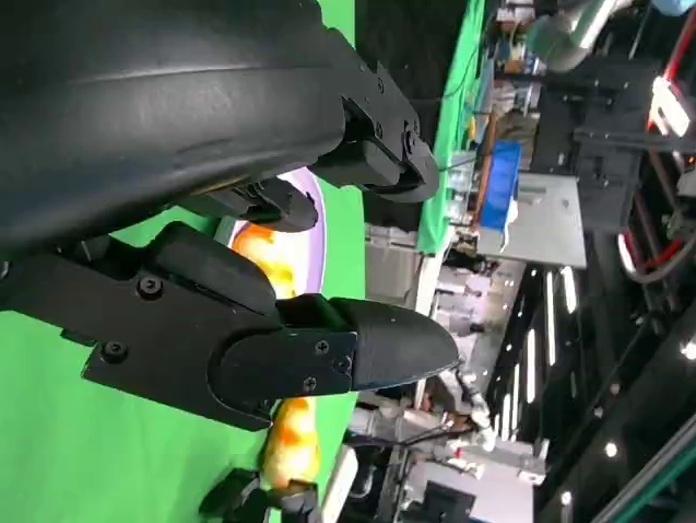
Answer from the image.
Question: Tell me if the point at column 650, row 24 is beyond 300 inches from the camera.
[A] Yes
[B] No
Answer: [B]

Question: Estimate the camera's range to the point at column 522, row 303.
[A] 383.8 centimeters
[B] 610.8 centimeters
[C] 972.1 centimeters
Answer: [B]

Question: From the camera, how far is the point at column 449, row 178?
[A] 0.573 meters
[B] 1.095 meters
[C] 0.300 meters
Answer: [B]

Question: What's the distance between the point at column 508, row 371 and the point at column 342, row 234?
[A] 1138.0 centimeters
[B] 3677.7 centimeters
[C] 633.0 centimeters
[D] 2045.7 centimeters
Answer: [C]

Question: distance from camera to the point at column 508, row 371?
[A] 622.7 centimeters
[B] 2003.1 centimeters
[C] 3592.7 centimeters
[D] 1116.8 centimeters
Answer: [A]

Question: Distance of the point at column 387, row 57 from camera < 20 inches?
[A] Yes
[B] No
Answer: [B]

